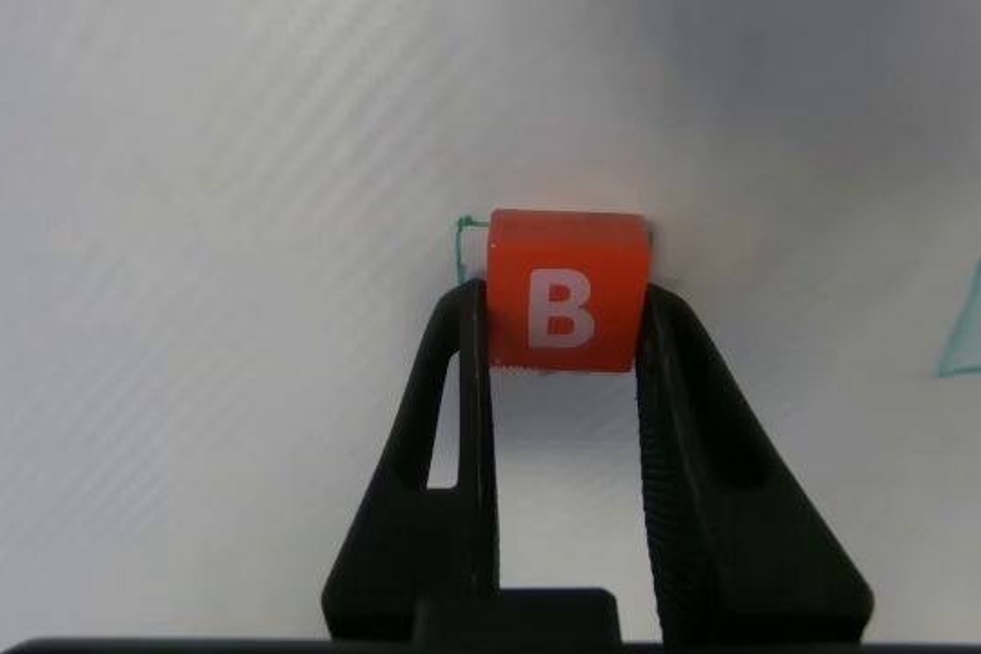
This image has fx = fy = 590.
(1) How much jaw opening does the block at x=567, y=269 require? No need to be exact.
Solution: About 1 inch across.
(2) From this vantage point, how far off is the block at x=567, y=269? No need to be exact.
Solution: Roughly 4 inches from the viewpoint.
